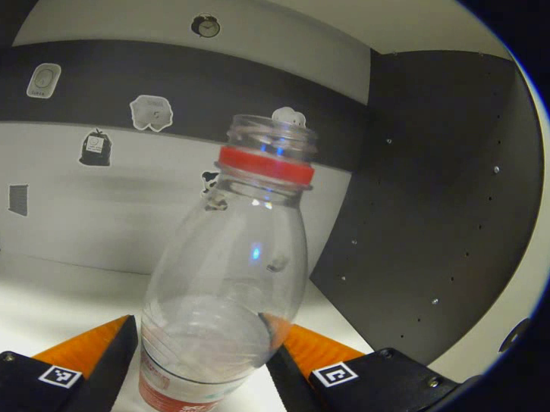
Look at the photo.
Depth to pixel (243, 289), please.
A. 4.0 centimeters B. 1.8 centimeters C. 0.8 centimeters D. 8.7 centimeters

D. 8.7 centimeters

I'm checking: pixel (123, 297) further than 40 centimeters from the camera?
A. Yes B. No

B. No

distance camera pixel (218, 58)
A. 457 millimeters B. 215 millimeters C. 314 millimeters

B. 215 millimeters

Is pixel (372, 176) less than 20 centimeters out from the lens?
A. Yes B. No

B. No

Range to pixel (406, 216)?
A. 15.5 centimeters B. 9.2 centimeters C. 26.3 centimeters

C. 26.3 centimeters

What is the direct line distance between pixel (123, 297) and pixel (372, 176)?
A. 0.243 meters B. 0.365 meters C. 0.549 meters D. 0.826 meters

B. 0.365 meters

